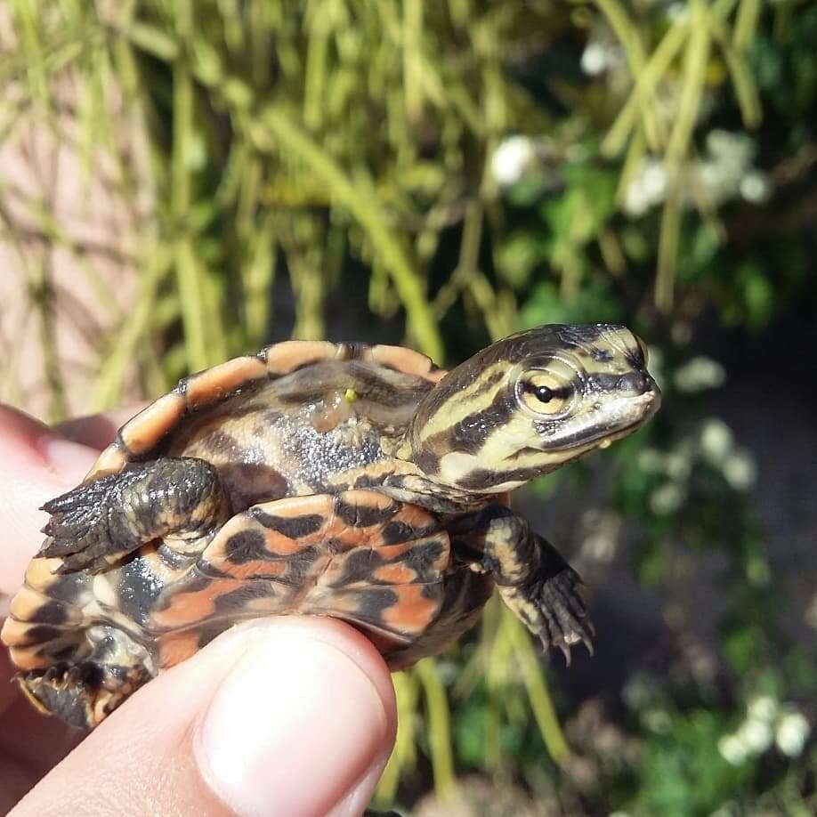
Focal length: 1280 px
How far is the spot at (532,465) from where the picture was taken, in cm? 8.6 cm.
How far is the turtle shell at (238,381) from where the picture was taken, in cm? 9.3 cm.
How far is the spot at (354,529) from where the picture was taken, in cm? 8.8 cm.
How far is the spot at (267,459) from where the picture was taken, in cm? 9.5 cm.
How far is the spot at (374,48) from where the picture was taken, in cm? 12.6 cm.
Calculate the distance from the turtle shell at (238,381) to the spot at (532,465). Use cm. 2.3 cm.
